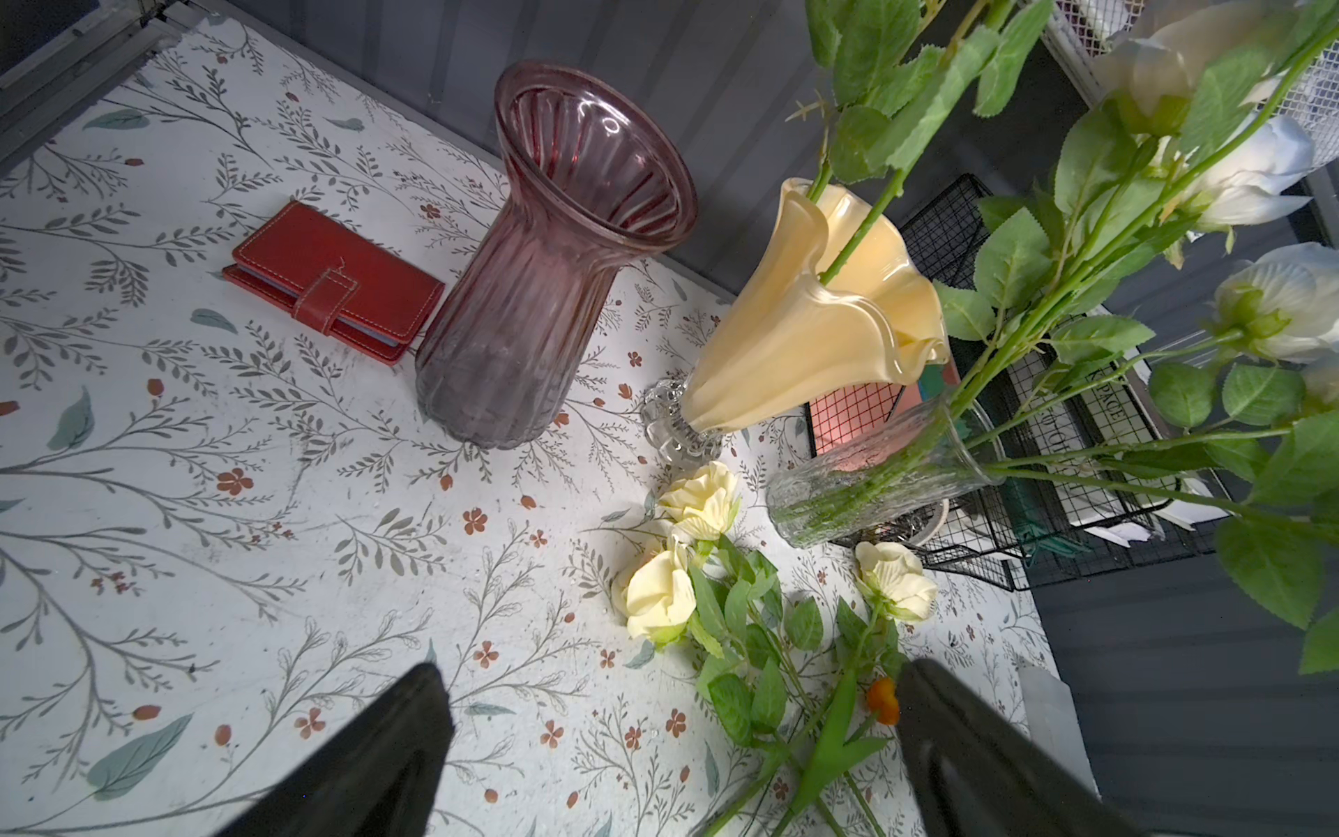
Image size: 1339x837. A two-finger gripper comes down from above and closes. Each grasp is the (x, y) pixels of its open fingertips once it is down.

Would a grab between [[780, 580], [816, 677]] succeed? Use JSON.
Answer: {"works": false, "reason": "blocked"}

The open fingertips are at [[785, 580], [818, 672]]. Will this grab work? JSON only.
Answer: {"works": false, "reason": "blocked"}

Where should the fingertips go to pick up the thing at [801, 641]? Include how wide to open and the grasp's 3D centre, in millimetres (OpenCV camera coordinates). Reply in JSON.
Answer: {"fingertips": [[788, 593], [812, 660]], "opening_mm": 56, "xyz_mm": [121, 178, 431]}

